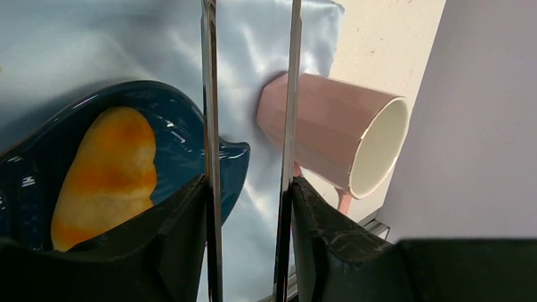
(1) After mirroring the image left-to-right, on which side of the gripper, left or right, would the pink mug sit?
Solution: left
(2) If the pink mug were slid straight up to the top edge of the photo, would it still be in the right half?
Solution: yes
